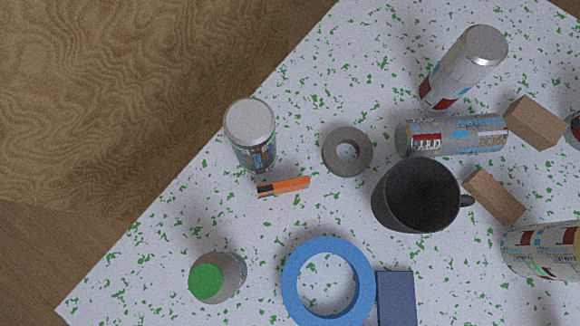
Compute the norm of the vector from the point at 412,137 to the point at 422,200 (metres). 0.092
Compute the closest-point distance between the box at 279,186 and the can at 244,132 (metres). 0.022
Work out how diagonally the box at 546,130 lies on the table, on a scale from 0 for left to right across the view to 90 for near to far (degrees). 40
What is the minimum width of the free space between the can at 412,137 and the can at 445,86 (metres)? 0.017
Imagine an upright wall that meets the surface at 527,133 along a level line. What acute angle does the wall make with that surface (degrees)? 0
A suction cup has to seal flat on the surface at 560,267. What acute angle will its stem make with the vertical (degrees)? 90
